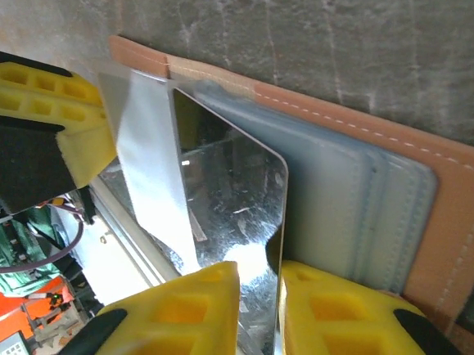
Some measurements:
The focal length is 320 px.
Query: If the robot picked up the glossy card at pixel x=230, y=199, which horizontal direction would it need to carry it to reach the card holder at pixel x=455, y=208?
A) right
B) left
Result: A) right
Query: compared to the card holder at pixel x=455, y=208, is the glossy card at pixel x=230, y=199 farther from or closer to the camera?
A) farther
B) closer
Result: A) farther
